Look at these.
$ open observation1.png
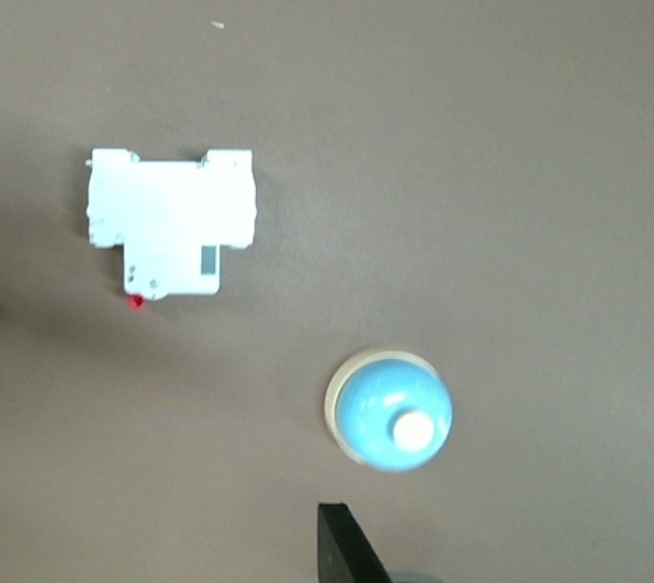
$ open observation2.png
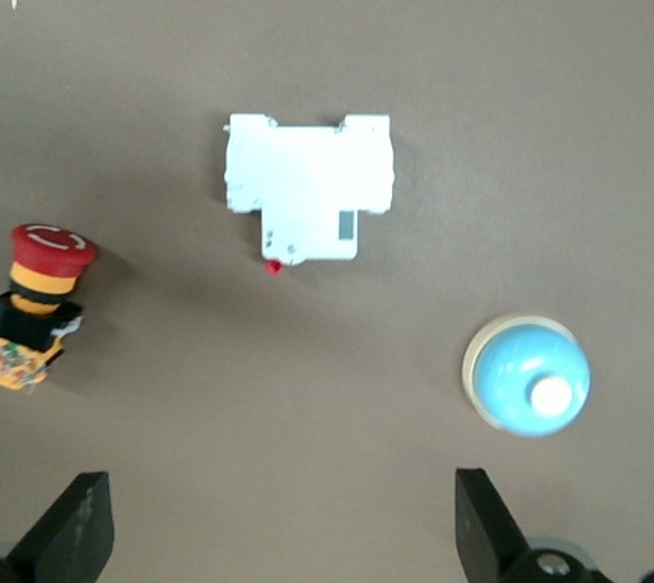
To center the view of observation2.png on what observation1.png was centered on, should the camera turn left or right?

right

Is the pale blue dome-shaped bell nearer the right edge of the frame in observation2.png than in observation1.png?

yes

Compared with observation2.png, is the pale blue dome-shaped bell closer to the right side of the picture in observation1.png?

no

